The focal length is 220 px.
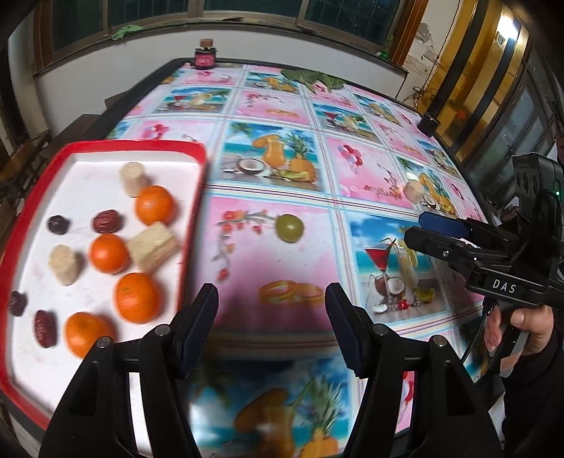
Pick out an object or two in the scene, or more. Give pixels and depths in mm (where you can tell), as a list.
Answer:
- small dark red jar (205, 56): 409 mm
- green fruit (289, 228): 205 mm
- red-rimmed white tray (192, 183)

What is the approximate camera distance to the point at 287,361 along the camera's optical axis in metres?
0.14

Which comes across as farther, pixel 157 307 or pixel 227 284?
pixel 227 284

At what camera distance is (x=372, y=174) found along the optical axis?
0.29 meters

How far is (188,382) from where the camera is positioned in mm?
119

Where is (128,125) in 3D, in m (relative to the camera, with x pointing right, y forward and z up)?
(-0.230, 0.265, 0.171)

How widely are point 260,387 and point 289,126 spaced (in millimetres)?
336

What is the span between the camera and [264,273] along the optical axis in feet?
0.59

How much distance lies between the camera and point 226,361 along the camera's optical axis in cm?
13.4

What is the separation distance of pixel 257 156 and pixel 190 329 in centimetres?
22.8

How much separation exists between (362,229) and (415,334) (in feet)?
0.42

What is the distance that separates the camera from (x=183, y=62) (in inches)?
18.56

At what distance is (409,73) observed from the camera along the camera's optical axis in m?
0.96

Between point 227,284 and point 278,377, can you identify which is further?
point 227,284

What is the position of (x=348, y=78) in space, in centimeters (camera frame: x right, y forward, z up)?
(50.2, 108.1, 98.8)

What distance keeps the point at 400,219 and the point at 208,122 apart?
30.5 centimetres

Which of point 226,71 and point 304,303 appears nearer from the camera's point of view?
point 304,303

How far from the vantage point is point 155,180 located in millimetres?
206
